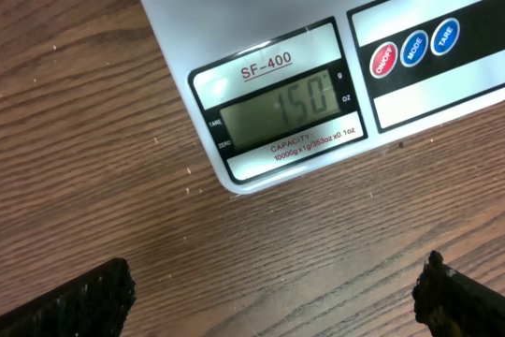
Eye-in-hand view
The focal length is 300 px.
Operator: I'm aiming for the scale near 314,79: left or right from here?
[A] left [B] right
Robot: B
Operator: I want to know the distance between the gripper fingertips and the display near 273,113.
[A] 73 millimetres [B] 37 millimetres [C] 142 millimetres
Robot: A
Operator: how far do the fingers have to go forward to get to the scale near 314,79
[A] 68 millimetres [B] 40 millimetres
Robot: A
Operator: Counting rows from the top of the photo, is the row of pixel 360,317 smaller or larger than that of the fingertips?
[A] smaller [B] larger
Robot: B
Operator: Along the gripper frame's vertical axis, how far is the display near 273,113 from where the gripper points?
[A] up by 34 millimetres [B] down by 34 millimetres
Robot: A
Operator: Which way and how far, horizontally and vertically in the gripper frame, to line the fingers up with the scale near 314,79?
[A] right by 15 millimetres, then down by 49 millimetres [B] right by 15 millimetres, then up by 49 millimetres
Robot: B
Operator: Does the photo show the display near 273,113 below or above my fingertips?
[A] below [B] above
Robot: B
